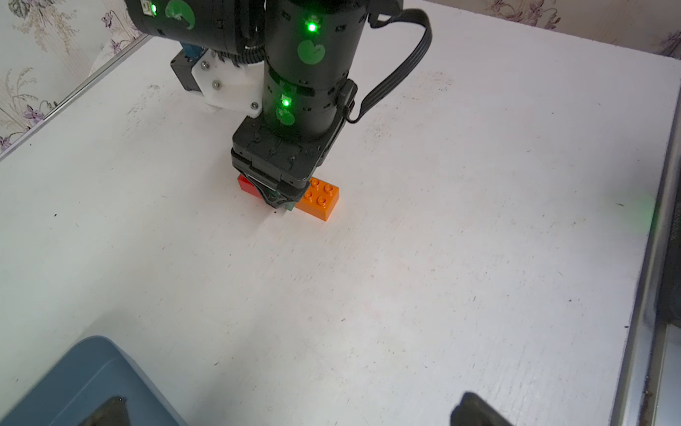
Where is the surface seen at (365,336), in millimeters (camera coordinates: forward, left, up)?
(298, -20, -103)

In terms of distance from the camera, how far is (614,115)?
0.435m

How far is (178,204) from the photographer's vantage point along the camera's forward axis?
1.188 feet

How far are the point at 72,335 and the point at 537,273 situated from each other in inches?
17.66

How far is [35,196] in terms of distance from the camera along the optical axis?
36.6cm

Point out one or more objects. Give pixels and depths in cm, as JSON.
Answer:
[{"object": "orange brick", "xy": [320, 200], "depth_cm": 34.2}, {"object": "white desk", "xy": [388, 300], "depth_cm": 31.4}, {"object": "grey-blue tray", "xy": [73, 393], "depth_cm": 25.6}]

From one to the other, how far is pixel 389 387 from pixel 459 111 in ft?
1.042

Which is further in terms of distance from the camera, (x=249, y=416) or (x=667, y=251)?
(x=667, y=251)

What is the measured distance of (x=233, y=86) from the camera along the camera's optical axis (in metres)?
0.261

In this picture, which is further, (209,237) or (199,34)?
(209,237)

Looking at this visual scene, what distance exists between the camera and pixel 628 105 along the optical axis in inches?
17.46

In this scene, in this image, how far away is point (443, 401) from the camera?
275 millimetres

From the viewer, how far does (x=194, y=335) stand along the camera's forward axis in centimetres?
29.0

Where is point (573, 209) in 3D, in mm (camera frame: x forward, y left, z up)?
(369, -230, 2)

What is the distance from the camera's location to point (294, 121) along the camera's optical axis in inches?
8.92

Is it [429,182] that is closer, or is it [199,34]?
[199,34]

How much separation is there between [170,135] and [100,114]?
0.130 meters

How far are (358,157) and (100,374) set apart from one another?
336 mm
